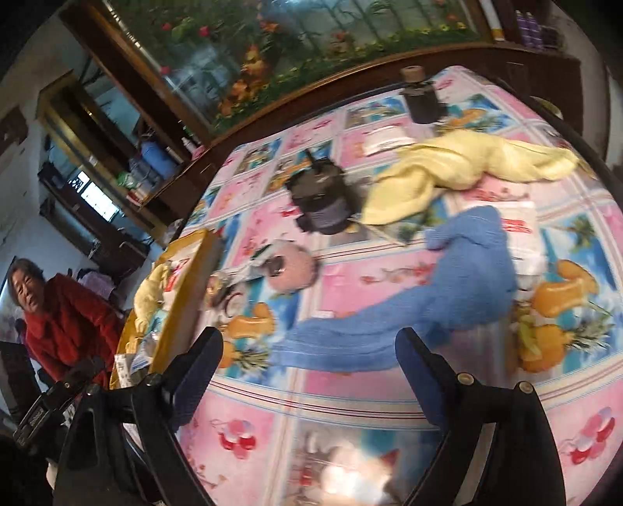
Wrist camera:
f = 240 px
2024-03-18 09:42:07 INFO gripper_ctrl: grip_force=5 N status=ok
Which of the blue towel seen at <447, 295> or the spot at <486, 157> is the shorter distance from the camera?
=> blue towel seen at <447, 295>
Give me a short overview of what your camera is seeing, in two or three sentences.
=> I'm looking at a table with a colourful, patterned cover showing fruit, with cloths, dark containers and other small items spread over it. A yellowish box of items sits at the table's left edge, and a person in red is beyond it. Behind the table is a large glass panel with plants and flowers showing in it, and my dark gripper is at the bottom of the view.
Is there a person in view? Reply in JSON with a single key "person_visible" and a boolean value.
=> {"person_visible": true}
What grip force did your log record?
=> The log recorded a grip force of 5 N.
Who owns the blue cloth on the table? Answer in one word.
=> Unknown
